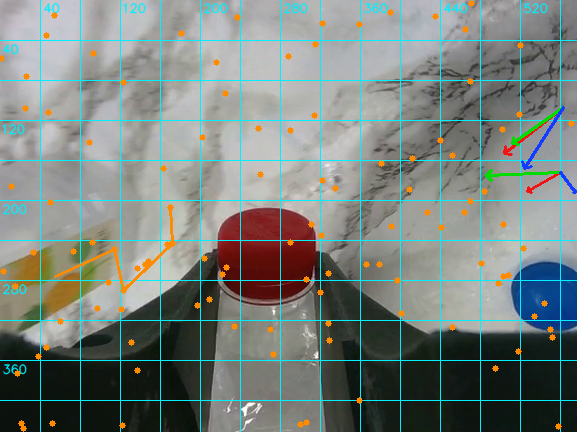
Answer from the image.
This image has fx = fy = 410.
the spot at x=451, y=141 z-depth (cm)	18.6
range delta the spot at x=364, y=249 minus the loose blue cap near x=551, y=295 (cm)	4.3
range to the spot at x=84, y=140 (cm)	29.0
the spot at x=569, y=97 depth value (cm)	16.2
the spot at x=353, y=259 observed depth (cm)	22.9
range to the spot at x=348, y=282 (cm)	11.2
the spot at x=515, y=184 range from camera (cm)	18.1
